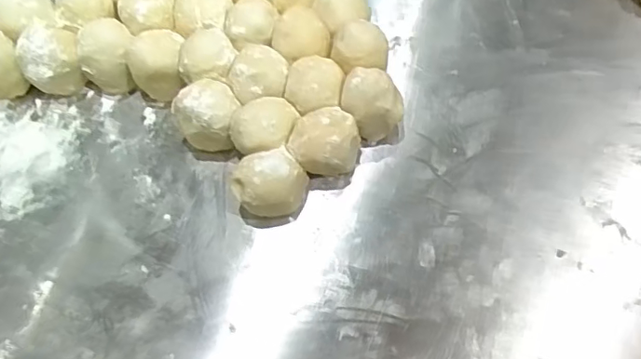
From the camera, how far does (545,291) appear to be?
374mm

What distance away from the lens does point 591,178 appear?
40.7cm

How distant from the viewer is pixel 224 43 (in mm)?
401

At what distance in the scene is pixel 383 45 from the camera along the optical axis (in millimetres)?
405

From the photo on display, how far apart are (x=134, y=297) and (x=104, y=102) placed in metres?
0.156

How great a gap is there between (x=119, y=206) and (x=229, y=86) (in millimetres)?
115

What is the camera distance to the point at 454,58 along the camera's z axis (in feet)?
1.459

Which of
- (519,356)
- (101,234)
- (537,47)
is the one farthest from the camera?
(537,47)

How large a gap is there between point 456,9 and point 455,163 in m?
0.139

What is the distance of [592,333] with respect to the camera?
1.190 ft

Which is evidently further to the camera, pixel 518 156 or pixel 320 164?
pixel 518 156

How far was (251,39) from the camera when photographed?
0.409 meters

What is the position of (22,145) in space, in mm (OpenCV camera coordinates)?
(-222, -25, 421)

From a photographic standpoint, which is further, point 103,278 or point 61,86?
point 61,86

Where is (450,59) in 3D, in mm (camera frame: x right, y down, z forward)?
(103, -95, 445)

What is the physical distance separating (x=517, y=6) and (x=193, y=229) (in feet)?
1.032

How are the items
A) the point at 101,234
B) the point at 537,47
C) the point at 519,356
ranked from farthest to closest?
the point at 537,47
the point at 101,234
the point at 519,356

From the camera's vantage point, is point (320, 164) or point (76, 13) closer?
point (320, 164)

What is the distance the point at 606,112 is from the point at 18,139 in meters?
0.445

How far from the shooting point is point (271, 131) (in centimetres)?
37.3

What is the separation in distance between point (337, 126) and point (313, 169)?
0.111 feet

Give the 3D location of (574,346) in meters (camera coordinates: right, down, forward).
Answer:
(0.166, 0.109, 0.359)

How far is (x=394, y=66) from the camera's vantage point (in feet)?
1.437
